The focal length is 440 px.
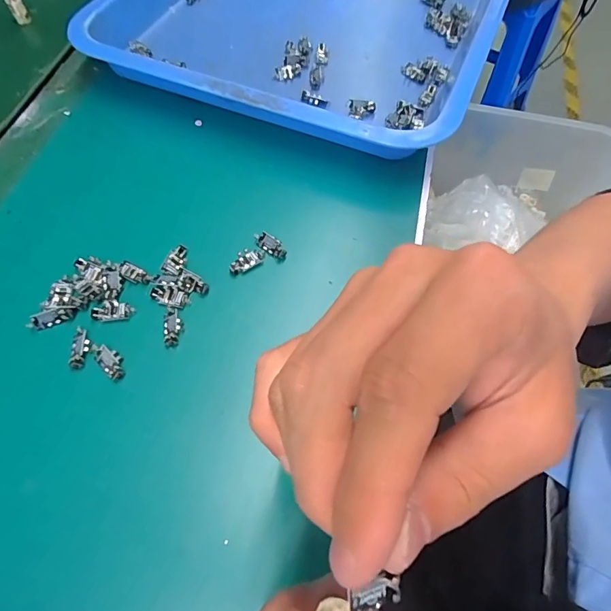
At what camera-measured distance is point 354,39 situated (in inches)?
16.56

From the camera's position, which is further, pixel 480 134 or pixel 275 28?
pixel 480 134

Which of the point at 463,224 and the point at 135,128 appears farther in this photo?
the point at 463,224

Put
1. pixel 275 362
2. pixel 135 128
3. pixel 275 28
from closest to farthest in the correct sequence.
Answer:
1. pixel 275 362
2. pixel 135 128
3. pixel 275 28

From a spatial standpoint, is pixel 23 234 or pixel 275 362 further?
pixel 23 234

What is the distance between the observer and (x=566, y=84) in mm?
1688

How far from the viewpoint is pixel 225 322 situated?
29.3 centimetres

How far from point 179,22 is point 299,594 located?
0.508 metres

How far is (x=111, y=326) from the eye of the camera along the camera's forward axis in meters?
0.277

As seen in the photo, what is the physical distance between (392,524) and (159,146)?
359mm

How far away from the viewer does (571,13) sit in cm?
185.6

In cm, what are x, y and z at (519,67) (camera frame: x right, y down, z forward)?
(64.6, -71.8, 131.9)

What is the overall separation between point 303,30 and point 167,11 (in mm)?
148

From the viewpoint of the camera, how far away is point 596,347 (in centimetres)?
31.7

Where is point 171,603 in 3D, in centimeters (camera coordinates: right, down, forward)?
(-7.1, 15.8, 23.1)

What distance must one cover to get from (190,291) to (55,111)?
0.232 m

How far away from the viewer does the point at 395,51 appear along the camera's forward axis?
1.363 feet

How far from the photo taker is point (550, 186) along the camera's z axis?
3.340 ft

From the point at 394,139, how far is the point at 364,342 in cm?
24.0

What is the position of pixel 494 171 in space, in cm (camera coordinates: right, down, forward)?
(44.3, -31.4, 102.0)

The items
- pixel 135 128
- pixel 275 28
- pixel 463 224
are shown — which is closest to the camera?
pixel 135 128

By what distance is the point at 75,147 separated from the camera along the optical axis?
36.0 centimetres

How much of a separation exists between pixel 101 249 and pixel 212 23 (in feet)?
0.911
